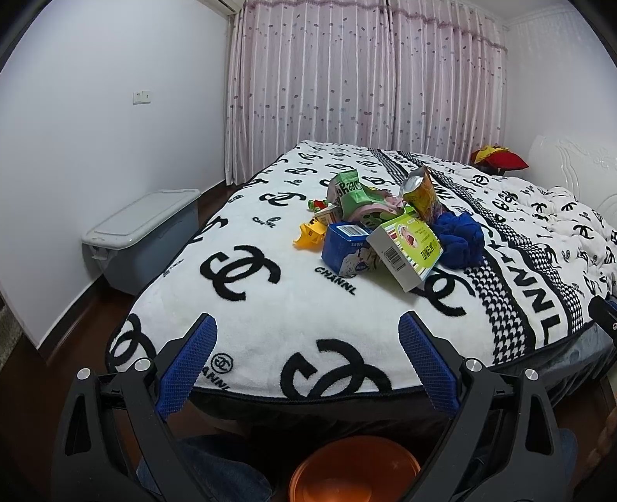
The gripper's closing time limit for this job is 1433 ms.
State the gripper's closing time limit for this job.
The gripper's closing time limit is 1433 ms.

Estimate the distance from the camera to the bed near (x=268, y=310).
Around 10.6 inches

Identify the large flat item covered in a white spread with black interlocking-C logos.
It is a bed.

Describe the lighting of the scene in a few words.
Bright, fairly even indoor light

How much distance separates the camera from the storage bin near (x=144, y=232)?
Around 33.3 inches

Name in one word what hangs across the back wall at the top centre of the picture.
Curtains

